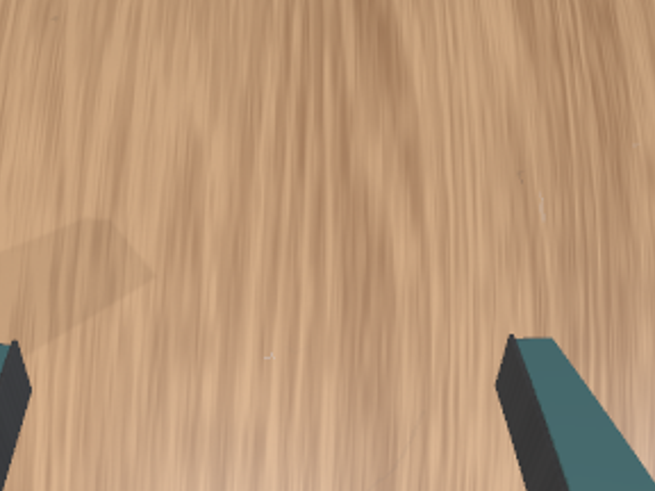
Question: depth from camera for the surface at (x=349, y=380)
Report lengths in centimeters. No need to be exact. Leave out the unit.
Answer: 18

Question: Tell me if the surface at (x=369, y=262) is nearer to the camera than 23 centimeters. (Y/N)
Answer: Y

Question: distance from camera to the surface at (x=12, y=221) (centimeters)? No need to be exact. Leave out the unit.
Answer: 17

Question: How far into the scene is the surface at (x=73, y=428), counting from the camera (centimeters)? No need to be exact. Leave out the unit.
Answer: 17

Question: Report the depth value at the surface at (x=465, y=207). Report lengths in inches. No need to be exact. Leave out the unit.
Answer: 8

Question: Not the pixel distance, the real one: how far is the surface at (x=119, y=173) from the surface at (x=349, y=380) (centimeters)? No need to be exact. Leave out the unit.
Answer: 8

